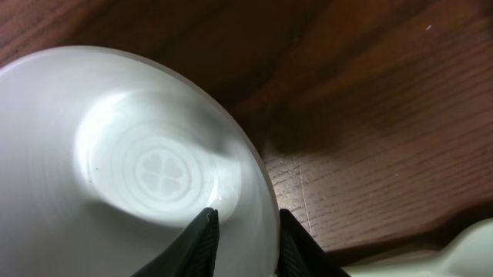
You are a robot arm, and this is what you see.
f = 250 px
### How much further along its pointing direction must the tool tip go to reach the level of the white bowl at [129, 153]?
about 0.032 m

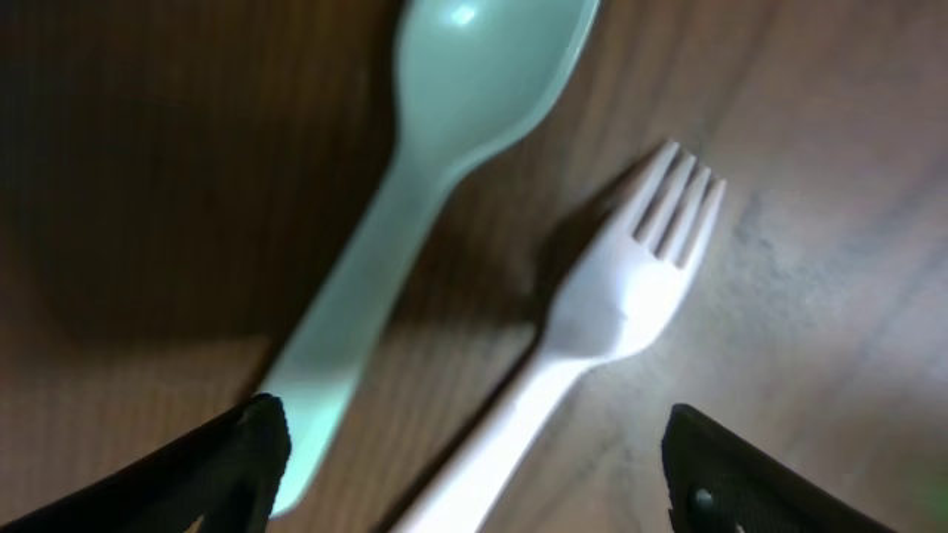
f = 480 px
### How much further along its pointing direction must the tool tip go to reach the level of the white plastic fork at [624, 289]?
about 0.032 m

